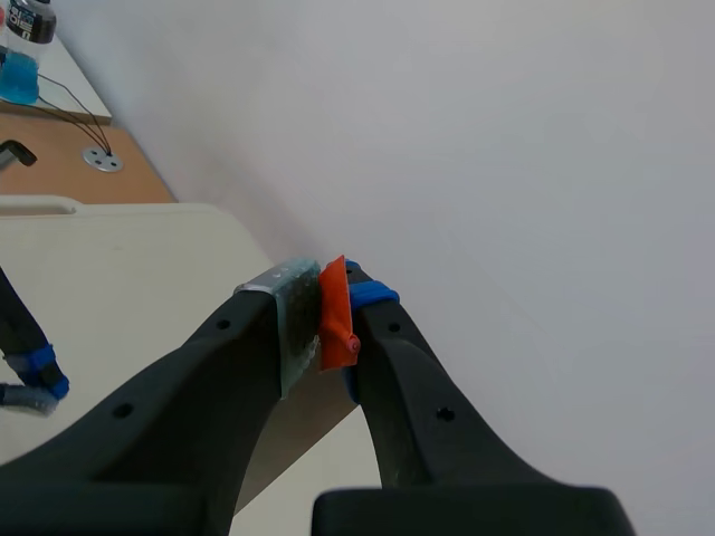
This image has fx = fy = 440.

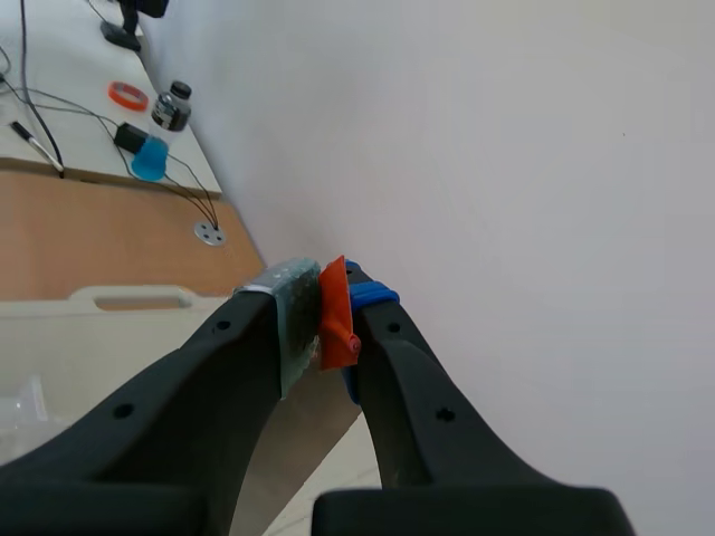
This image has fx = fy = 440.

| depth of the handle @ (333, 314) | 11 cm |
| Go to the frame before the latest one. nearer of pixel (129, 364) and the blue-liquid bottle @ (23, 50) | Pixel (129, 364) |
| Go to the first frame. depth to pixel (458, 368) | 64 cm |
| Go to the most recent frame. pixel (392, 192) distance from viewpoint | 74 cm |
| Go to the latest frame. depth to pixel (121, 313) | 44 cm |
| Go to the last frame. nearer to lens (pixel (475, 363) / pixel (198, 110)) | Pixel (475, 363) |
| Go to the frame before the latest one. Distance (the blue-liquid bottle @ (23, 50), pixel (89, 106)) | 16 cm |
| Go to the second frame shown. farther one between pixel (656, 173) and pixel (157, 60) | Pixel (157, 60) |
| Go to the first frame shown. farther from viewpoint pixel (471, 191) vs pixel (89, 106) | Pixel (89, 106) |
